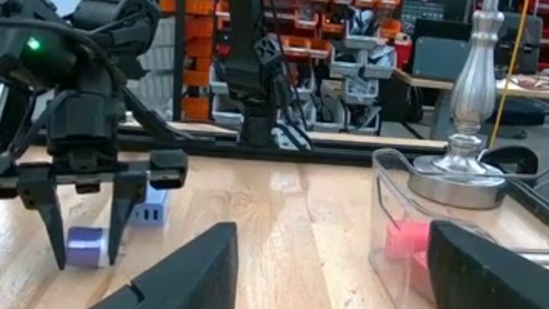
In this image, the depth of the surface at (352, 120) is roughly 246.7 cm.
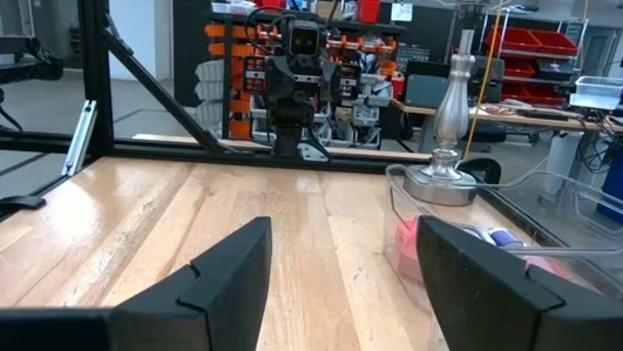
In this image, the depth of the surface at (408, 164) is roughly 82.3 cm.
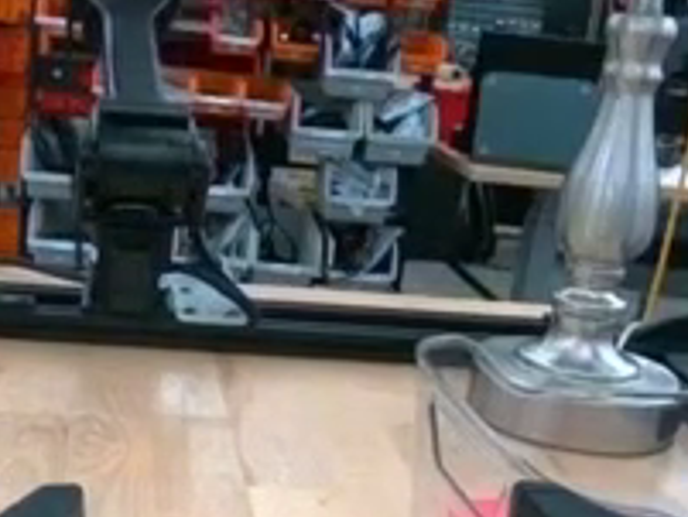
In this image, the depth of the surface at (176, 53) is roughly 236.7 cm.
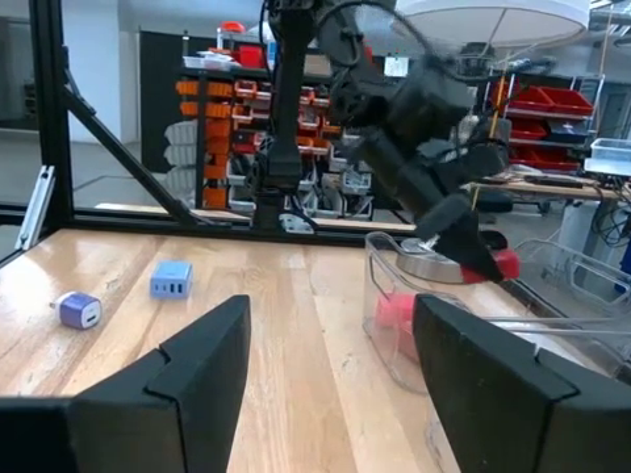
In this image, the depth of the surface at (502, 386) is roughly 7.0 cm.
